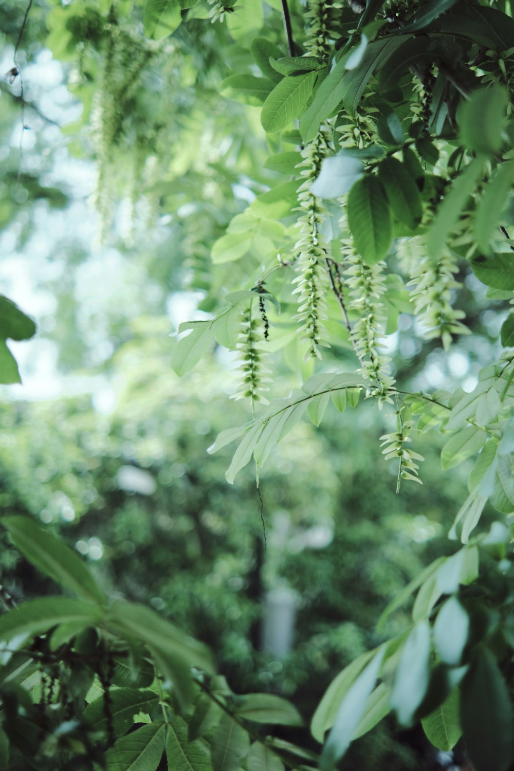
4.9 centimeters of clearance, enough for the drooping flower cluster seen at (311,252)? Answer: yes
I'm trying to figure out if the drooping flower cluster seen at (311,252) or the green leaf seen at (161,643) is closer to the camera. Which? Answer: green leaf
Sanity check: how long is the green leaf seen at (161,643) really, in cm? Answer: 7.6
